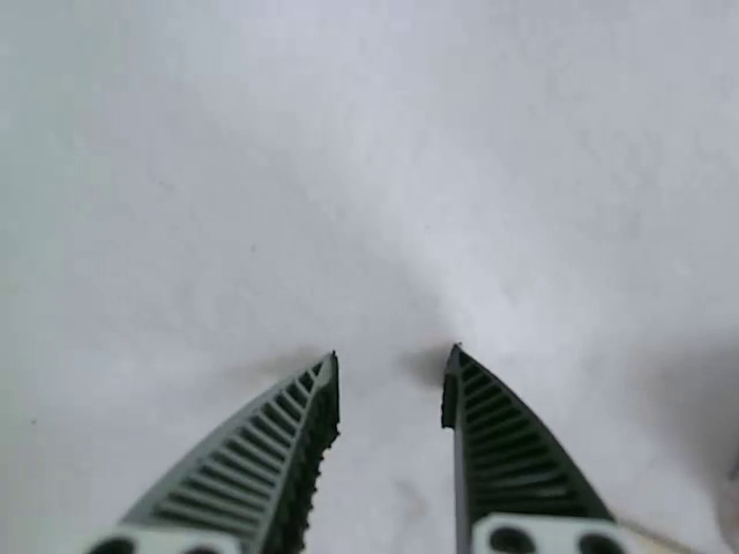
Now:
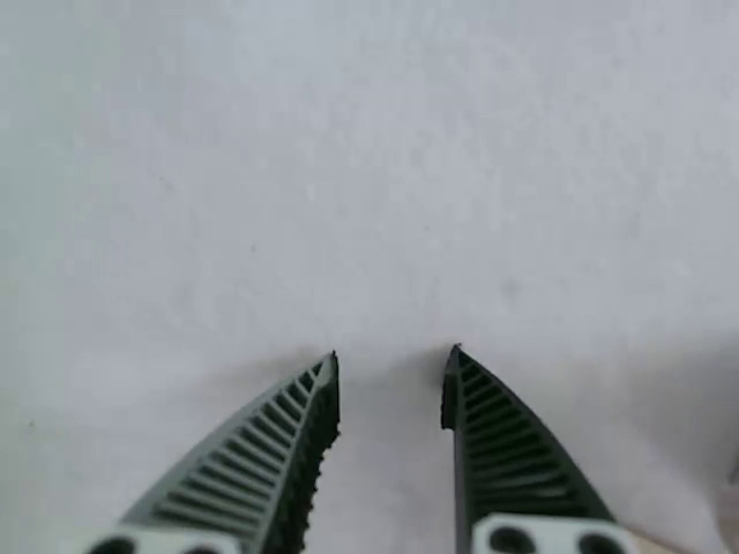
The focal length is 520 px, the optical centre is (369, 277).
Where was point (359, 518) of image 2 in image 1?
[360, 517]
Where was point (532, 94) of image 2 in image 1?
[532, 91]
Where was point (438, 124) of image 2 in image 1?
[437, 121]
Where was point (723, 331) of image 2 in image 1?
[724, 329]
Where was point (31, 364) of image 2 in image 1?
[31, 364]
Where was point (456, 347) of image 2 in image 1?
[456, 347]
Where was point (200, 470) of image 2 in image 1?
on the gripper
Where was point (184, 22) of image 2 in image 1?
[180, 20]
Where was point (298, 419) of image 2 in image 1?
on the gripper
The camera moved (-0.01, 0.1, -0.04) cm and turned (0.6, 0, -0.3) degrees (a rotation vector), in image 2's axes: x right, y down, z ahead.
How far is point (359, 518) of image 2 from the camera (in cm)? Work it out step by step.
Same point in image 1: (360, 517)
Lens distortion: small
Corrected for the turn = (360, 517) rotated by (-0.6, 0, 0.3) degrees = (359, 524)
Parallax in y = 524 - 518 = 6 px, too small to triangulate
Estimated depth: about 13.3 cm
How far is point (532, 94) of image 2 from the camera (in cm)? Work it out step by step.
Same point in image 1: (532, 91)
Lens distortion: small
Corrected for the turn = (532, 91) rotated by (-0.6, 0, 0.3) degrees = (532, 98)
Parallax in y = 98 - 94 = 4 px, too small to triangulate
Estimated depth: about 11.4 cm
